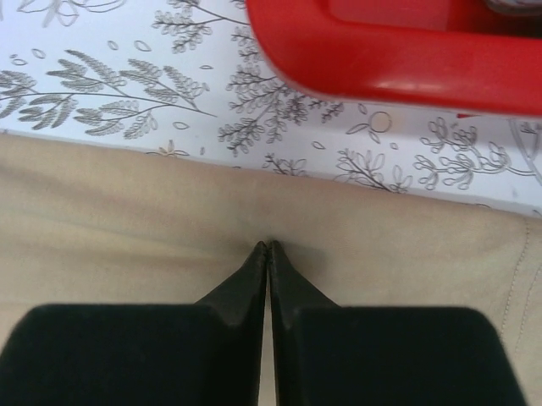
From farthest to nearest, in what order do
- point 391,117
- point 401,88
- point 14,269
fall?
point 14,269 > point 391,117 > point 401,88

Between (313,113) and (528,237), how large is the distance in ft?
0.353

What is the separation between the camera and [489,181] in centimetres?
14.1

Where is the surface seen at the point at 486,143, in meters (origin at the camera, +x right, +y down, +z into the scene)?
(0.091, -0.027, 0.139)

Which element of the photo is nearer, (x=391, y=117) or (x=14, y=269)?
(x=391, y=117)

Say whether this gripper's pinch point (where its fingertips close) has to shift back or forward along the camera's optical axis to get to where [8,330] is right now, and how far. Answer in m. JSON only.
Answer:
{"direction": "forward", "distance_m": 0.019}

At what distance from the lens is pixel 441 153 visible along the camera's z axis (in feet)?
0.462

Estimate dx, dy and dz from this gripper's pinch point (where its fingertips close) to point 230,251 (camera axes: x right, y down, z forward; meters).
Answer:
(-0.017, 0.002, 0.005)

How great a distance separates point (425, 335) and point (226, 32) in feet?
0.462

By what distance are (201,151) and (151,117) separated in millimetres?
27

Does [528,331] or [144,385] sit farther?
[528,331]

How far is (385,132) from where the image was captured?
0.462 ft

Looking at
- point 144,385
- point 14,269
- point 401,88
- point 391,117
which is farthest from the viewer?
point 14,269

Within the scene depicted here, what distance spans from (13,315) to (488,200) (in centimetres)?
23.2

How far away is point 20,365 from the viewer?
31mm

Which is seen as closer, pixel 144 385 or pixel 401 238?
pixel 144 385

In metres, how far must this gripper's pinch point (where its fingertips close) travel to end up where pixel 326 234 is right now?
0.027

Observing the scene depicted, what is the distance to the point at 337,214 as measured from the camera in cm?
14.7

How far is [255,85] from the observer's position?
14.1 cm

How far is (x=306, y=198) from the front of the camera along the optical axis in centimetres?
14.7

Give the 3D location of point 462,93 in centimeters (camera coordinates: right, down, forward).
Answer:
(3.7, -2.2, 6.4)

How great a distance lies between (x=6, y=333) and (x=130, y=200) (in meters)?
0.100

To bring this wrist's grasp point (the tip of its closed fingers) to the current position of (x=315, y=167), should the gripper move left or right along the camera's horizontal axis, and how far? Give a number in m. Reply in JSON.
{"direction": "right", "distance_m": 0.021}

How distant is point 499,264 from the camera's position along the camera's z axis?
0.479ft

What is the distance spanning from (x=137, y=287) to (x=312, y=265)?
84 millimetres

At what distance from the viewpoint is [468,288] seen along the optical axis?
0.149 m

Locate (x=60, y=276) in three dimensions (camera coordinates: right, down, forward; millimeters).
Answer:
(-103, 34, 161)
